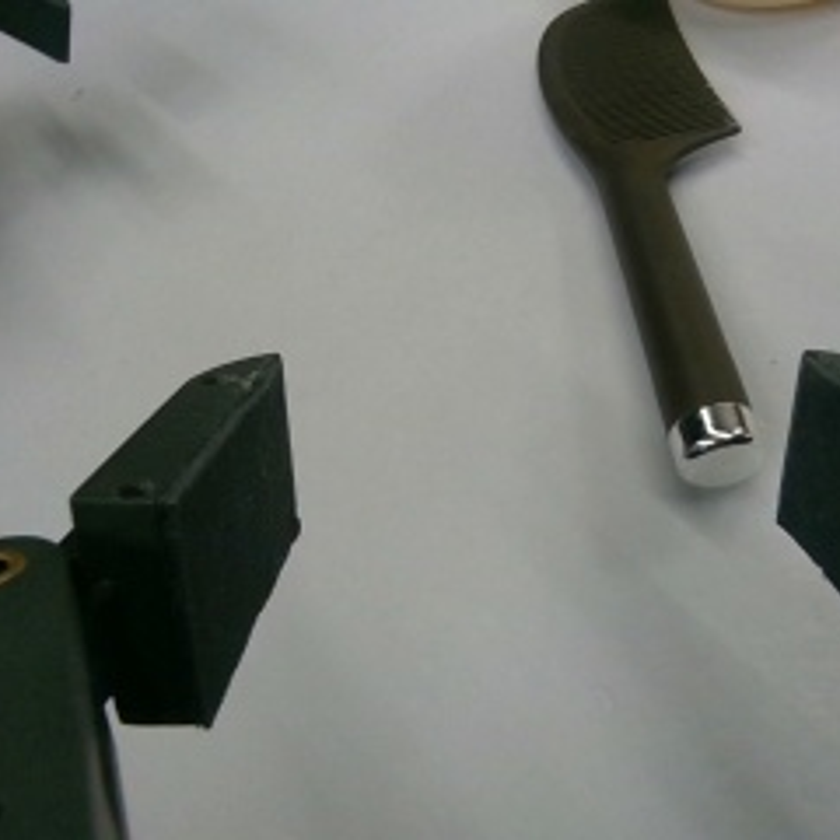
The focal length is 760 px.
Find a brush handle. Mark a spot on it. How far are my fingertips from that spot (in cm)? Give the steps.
Where the fingertips would meet: at (545, 463), depth: about 11.2 cm
Brush handle: at (694, 376), depth: about 16.5 cm
Forward = object depth - fingertip depth = 16.5 - 11.2 = 5.3 cm
Right of the fingertips: about 3.6 cm
Down from the fingertips: about -1.6 cm
Straight-line distance = sqrt(forward^2 + right^2 + down^2) = sqrt(5.3^2 + 3.6^2 + (-1.6)^2) = 6.6 cm
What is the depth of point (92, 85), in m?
0.39
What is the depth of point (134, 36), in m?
0.41
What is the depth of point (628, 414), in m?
0.19
